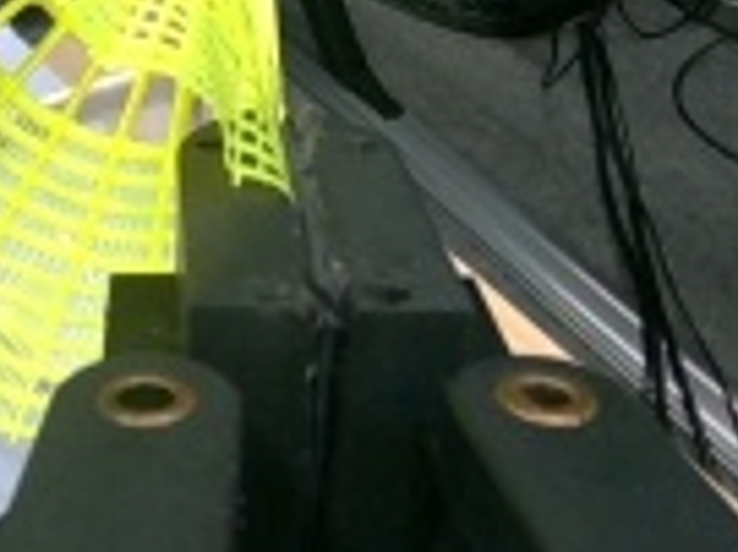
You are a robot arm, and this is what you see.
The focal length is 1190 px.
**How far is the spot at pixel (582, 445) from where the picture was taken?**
7.2 centimetres

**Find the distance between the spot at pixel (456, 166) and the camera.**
152.4 centimetres

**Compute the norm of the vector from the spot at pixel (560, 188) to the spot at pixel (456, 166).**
13.7 centimetres

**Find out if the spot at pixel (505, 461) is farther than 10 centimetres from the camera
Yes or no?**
no

